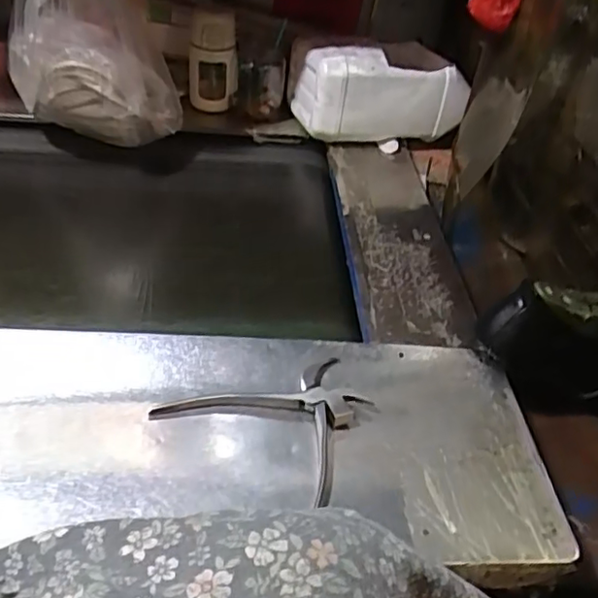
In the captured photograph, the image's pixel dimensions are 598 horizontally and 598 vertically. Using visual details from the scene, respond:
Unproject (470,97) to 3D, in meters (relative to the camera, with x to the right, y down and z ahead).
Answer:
(0.265, -0.311, 0.938)

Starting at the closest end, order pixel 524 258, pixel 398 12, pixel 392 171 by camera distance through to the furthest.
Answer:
pixel 524 258
pixel 392 171
pixel 398 12

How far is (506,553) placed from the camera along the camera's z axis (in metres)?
0.458

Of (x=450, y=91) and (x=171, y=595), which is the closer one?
(x=171, y=595)

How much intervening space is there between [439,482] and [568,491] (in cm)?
18.0

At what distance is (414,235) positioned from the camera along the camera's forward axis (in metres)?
0.799

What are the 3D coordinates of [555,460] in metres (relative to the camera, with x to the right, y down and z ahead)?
(0.266, 0.168, 0.630)

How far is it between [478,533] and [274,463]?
0.557 feet

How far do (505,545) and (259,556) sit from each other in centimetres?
24.0

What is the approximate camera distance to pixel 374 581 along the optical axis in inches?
12.92

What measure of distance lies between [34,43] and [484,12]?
23.07 inches

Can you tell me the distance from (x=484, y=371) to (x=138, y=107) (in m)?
0.541

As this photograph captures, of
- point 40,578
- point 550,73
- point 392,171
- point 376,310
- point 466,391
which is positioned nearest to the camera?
point 40,578

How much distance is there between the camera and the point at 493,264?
0.843 meters

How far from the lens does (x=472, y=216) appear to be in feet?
3.190

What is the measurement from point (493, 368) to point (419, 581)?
0.297 meters

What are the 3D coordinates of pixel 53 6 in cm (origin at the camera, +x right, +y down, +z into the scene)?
(-29.8, -35.5, 73.7)

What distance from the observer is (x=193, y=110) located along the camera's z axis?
3.391ft

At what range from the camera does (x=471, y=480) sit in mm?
512

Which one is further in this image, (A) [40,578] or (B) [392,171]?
(B) [392,171]

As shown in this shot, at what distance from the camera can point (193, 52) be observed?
1.015m

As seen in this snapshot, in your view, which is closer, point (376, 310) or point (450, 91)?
point (376, 310)

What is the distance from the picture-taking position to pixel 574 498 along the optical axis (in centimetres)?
59.4
